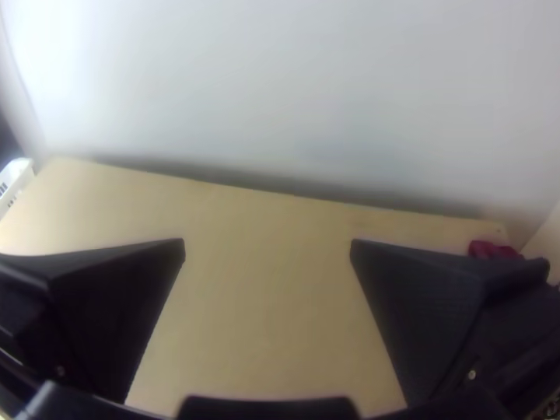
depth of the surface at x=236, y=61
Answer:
41.4 cm
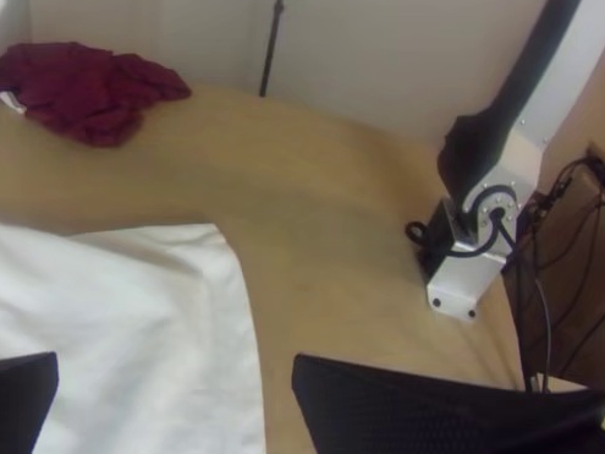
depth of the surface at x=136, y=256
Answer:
29.1 cm
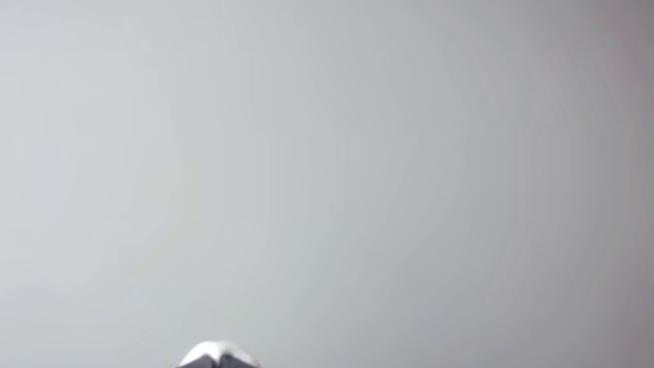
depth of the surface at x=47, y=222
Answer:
53.2 cm
